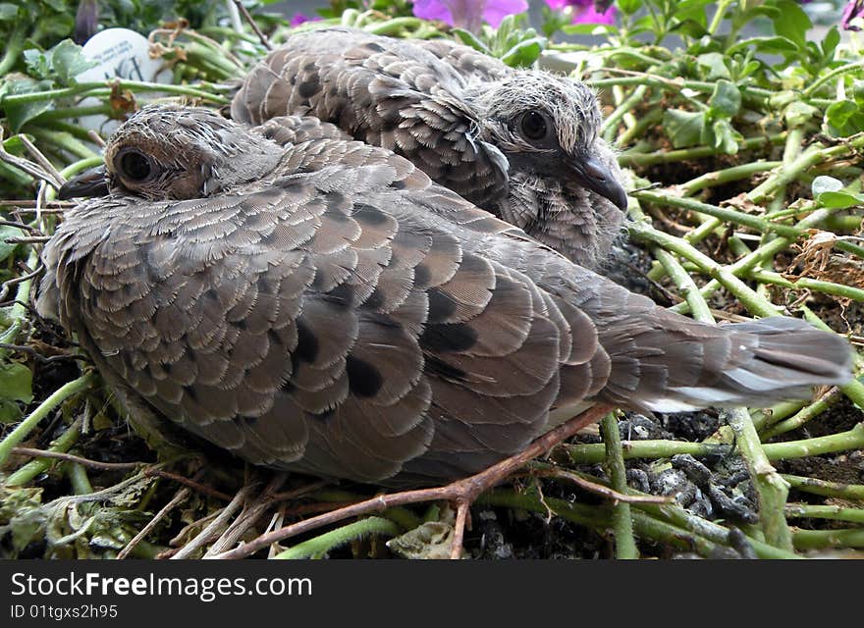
Between the twig near (426, 494) and the white plant tag near (118, 66), what's the distance? Measure in inches. Answer in JSON. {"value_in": 8.0}
Who's farther from the camera here, the white plant tag near (118, 66) or the twig near (426, 494)? Answer in JSON. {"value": "white plant tag"}
Can you estimate how wide the white plant tag near (118, 66) actually is? Measure in inches. Answer in JSON. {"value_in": 1.3}
